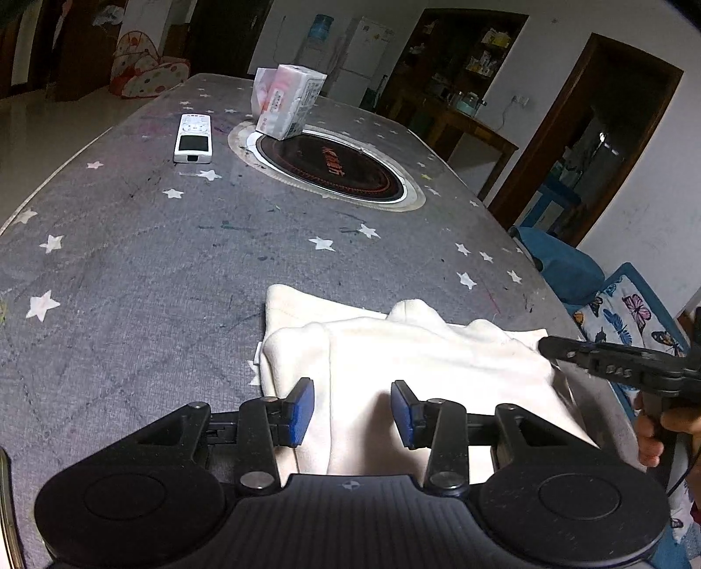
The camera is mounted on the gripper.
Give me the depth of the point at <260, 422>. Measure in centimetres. 8.5
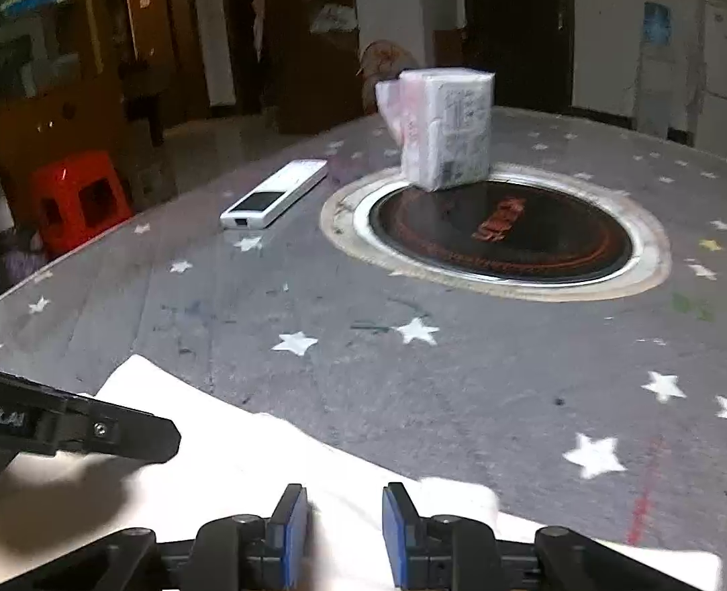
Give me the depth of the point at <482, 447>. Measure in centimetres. 20.1
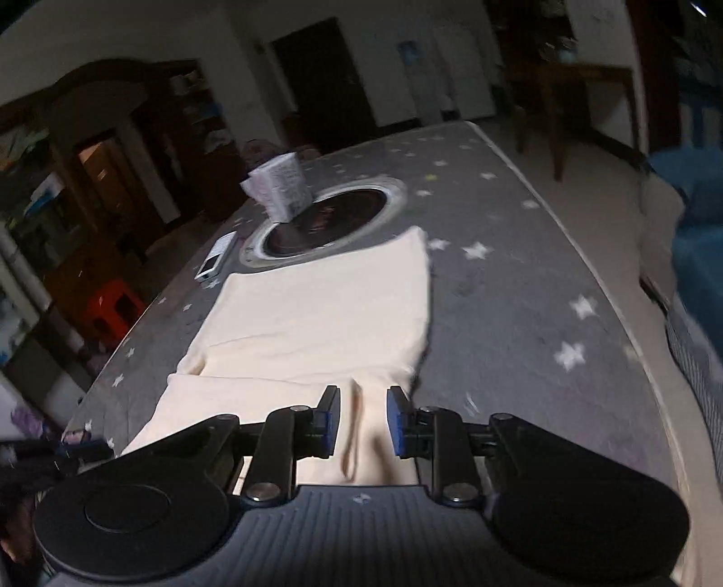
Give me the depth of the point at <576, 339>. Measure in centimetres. 20.9
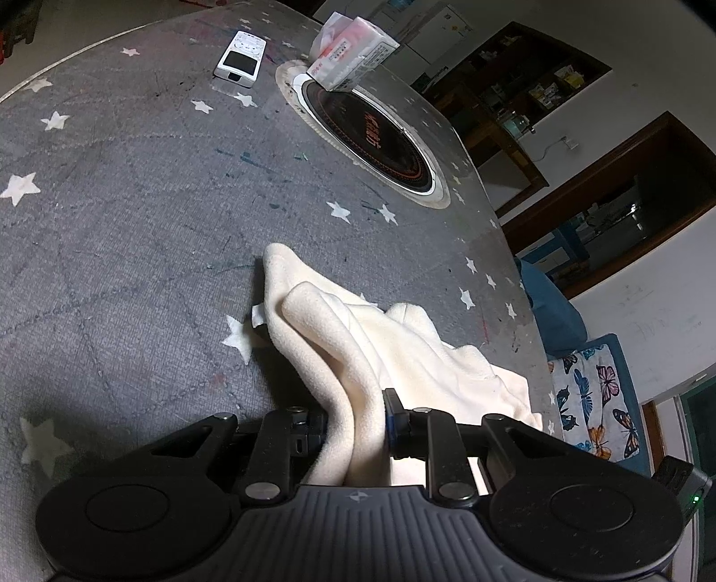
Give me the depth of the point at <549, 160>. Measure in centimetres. 215.1
